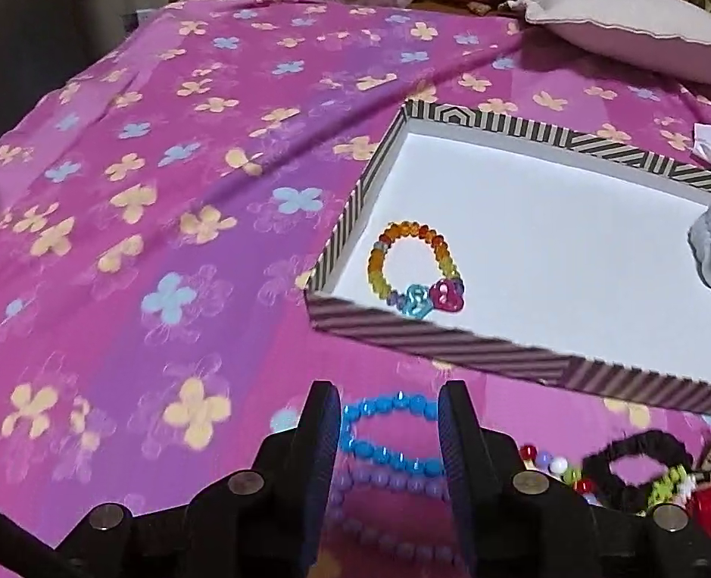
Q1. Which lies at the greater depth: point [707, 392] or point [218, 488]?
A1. Point [707, 392], by depth.

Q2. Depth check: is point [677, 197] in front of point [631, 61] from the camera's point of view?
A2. yes

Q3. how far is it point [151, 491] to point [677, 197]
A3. 46.5 cm or so.

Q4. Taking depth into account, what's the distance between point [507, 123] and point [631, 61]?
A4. About 32.3 cm apart.

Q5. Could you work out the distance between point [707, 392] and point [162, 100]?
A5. Straight line: 58.7 cm.

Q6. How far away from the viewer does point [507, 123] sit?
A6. The camera is 36.8 cm from point [507, 123].

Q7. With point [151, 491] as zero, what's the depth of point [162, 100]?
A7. Point [162, 100] sits 27.2 cm further back.

